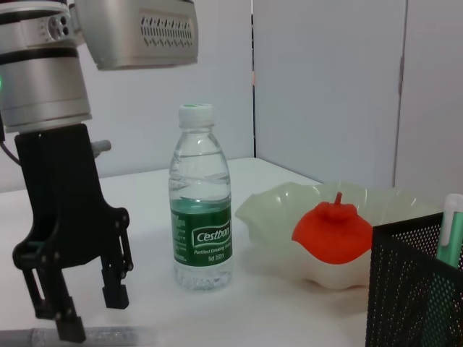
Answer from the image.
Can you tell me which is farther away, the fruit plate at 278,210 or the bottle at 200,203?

The fruit plate.

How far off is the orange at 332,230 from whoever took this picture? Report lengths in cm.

43.0 cm.

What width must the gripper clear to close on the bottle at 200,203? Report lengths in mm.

57 mm.

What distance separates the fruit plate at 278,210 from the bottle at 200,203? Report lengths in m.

0.164 m.

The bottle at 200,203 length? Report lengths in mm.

177 mm.

